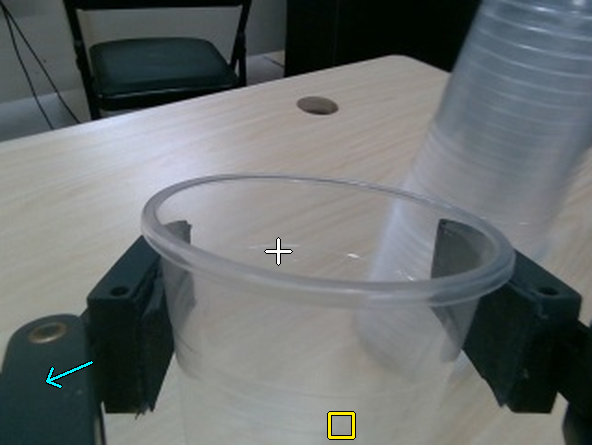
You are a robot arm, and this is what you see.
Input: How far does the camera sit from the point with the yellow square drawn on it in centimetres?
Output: ~6.8 centimetres
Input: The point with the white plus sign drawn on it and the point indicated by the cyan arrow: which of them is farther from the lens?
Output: The point with the white plus sign drawn on it
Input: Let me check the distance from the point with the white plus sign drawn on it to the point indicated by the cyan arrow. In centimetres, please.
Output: ~8.5 centimetres
